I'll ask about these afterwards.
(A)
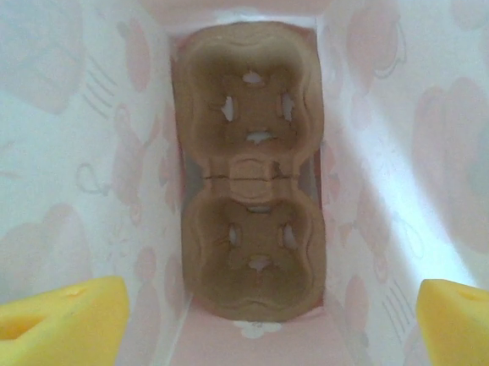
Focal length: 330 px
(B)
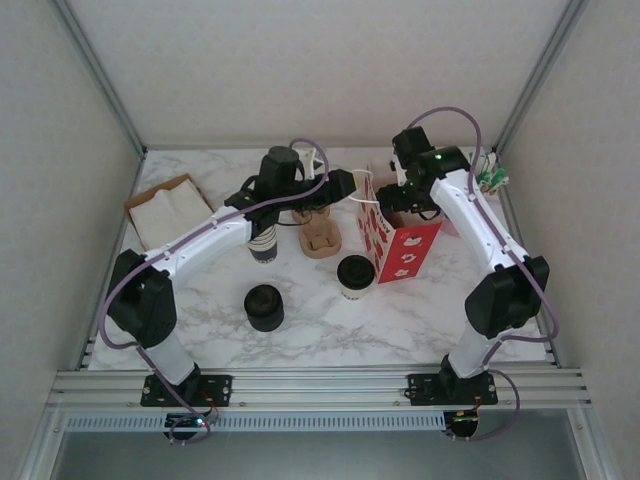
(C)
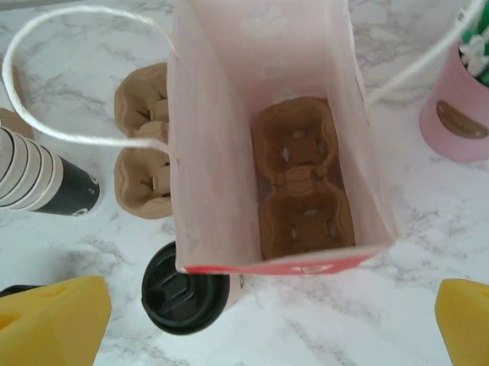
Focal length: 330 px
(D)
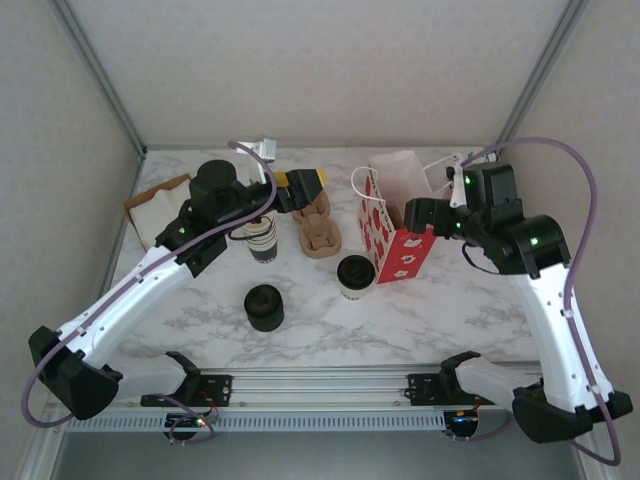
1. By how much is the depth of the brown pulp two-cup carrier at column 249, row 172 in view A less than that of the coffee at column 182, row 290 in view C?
0.065 m
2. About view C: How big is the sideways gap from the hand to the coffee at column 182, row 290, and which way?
0.084 m left
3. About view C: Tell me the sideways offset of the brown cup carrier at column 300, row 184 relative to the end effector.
0.032 m right
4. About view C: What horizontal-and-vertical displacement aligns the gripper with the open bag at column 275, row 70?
0.001 m right, then 0.015 m up
